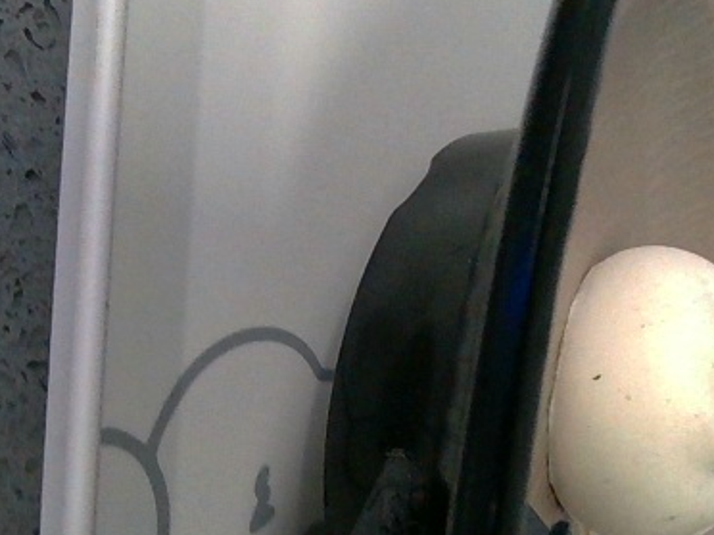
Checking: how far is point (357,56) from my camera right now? Depth: 14.8 centimetres.
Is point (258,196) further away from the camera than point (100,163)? yep
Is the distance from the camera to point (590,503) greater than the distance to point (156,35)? yep
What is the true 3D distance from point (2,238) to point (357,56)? Straight line: 7.7 centimetres.
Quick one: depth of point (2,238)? Close to 9.7 centimetres.
